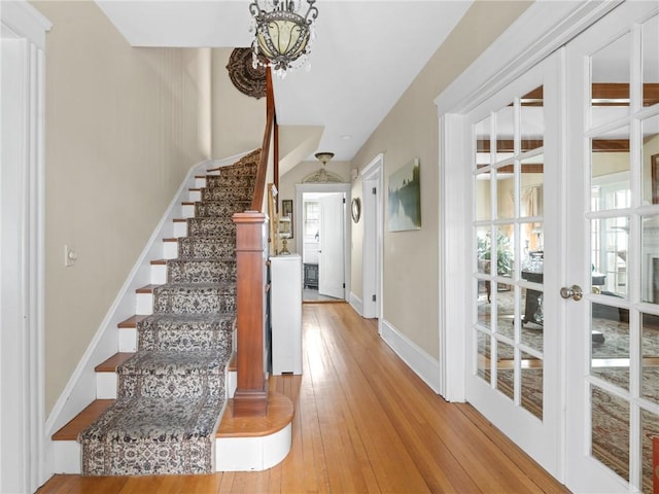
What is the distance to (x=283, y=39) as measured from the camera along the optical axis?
1.89 metres

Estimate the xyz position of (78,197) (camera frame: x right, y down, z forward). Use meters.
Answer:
(-1.39, -0.28, 2.16)

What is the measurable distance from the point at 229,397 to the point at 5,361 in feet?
3.62

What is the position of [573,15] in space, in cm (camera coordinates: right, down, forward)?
(98, -93, 156)

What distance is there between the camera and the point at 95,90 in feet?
7.61

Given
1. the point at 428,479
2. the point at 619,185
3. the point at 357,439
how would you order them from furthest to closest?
the point at 357,439 → the point at 428,479 → the point at 619,185

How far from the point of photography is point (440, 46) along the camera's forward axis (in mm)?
2787

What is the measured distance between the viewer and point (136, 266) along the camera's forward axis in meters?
2.96

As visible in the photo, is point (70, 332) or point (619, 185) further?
point (70, 332)

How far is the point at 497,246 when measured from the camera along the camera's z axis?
2.33 meters

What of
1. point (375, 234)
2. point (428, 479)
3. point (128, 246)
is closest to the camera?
point (428, 479)

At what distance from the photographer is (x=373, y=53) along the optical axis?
2883 mm

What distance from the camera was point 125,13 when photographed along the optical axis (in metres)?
2.39

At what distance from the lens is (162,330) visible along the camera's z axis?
2549mm

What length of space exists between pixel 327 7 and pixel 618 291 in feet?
6.89

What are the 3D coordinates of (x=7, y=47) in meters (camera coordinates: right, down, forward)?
(-1.40, -0.87, 1.69)

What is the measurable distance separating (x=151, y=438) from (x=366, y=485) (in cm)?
104

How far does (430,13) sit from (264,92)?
11.6ft

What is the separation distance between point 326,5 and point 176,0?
2.84 feet

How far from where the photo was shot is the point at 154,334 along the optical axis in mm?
2562

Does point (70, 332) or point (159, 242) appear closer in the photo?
point (70, 332)

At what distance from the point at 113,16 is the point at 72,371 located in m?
2.13

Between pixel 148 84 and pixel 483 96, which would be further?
pixel 148 84
